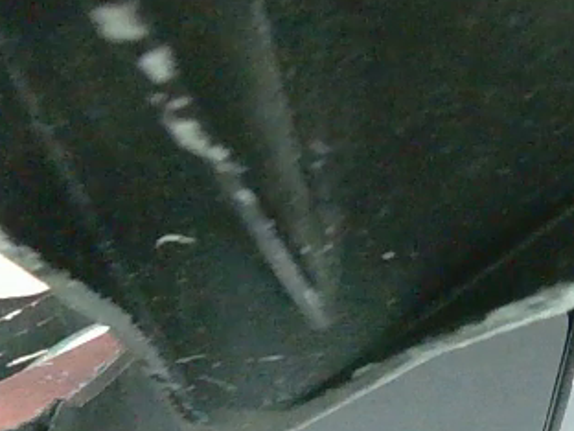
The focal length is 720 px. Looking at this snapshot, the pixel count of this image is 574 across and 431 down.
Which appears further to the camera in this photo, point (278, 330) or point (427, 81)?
point (278, 330)

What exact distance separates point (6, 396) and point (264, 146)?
54 mm

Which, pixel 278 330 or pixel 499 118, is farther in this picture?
pixel 278 330

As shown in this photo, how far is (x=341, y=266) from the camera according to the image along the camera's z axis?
6.6cm

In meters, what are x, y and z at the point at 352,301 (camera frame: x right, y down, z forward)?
(0.006, 0.008, 0.070)

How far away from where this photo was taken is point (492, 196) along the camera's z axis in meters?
0.056

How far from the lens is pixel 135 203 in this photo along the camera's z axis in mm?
66

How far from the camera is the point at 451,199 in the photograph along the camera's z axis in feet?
0.187

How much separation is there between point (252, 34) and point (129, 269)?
0.105 feet

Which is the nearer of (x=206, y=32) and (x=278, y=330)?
(x=206, y=32)

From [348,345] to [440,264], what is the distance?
0.056ft

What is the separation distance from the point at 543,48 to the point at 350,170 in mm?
18

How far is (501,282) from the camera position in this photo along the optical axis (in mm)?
61

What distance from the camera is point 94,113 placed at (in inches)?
2.32

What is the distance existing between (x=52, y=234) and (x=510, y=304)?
0.132 ft

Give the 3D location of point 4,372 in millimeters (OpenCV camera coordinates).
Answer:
(-118, 66, 329)

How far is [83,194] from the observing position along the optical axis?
2.61 inches

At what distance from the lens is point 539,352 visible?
0.144 m

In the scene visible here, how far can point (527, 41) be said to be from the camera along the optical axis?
4.6 centimetres

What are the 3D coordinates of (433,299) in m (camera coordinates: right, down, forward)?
(0.014, 0.008, 0.067)
